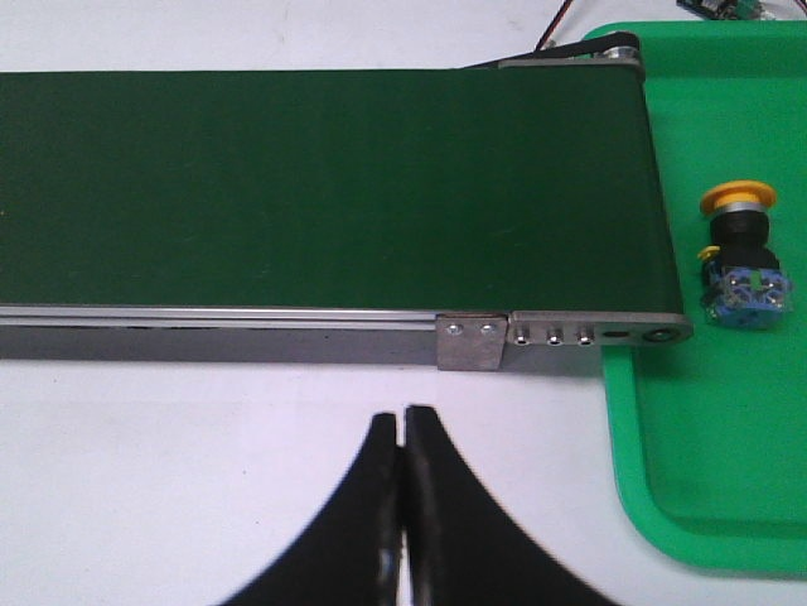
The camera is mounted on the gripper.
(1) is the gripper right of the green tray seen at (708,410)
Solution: no
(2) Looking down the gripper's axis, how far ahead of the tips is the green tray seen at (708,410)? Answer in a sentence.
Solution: Along where the gripper points, the separation between its tips and the green tray seen at (708,410) is 0.183 meters.
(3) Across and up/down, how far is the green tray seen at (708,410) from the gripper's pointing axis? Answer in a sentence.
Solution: Aligning the claw with the green tray seen at (708,410) in the end effector's frame takes 0.155 meters right and 0.101 meters down.
